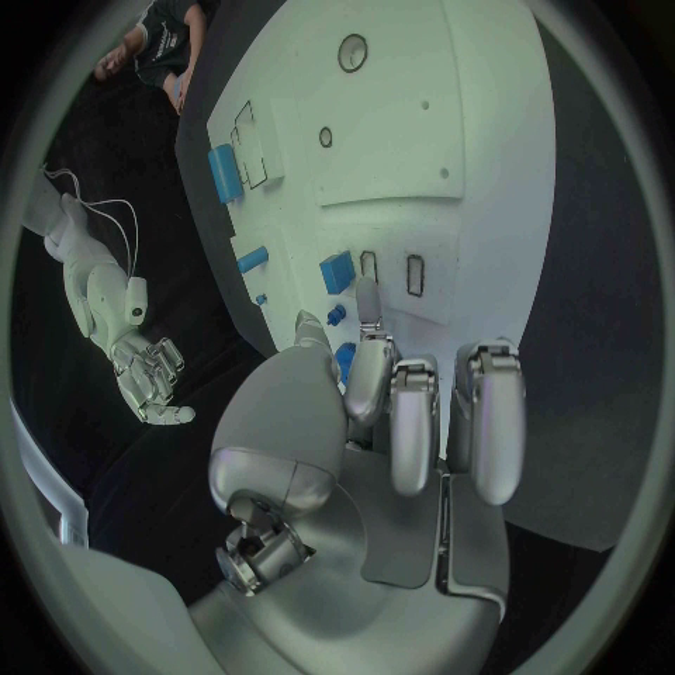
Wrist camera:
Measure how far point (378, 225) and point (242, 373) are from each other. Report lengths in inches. 36 in
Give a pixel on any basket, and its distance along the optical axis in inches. basket not visible
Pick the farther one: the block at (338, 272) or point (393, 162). the block at (338, 272)
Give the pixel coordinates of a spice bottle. can't see any spice bottle
